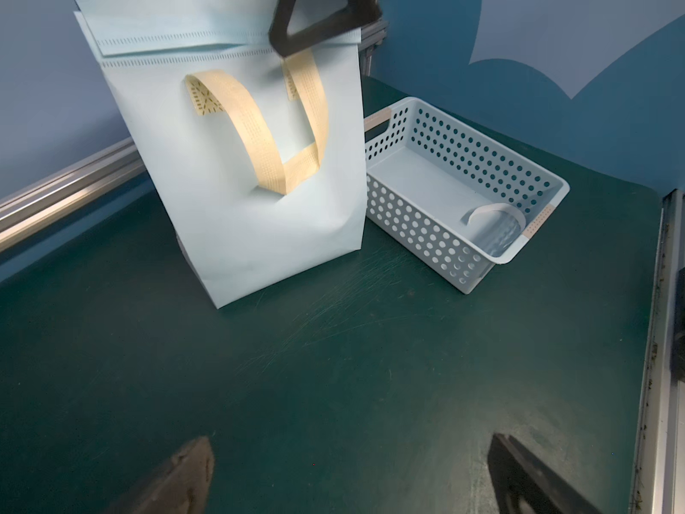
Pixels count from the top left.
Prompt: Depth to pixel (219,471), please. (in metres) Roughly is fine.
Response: 0.26 metres.

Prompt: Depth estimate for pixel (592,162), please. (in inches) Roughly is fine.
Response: 23 inches.

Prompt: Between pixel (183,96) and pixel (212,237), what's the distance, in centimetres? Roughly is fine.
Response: 11 centimetres.

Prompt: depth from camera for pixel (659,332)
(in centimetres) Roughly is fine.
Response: 36 centimetres.

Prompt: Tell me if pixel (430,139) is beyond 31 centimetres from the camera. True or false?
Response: True.

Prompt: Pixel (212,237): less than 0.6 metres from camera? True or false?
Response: True.

